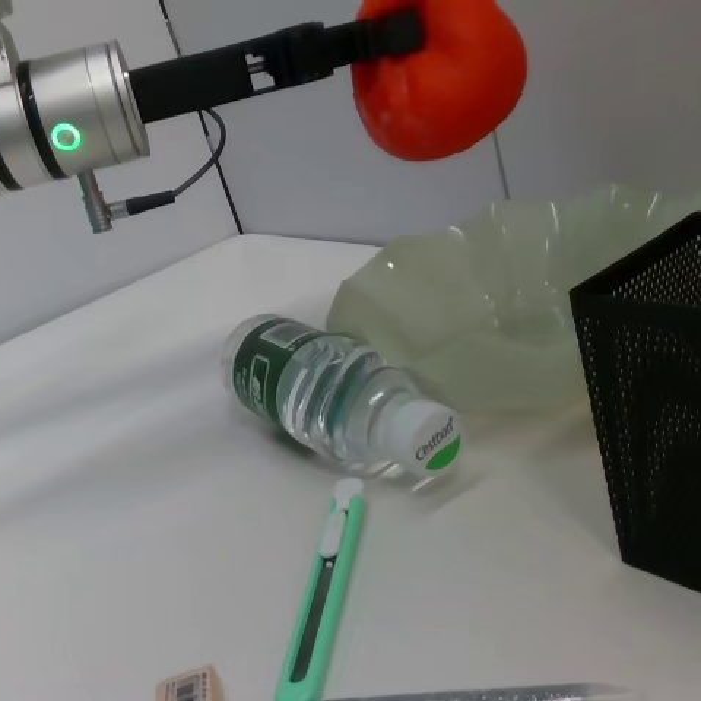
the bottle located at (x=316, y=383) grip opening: 56 mm.
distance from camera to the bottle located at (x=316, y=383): 438 mm.
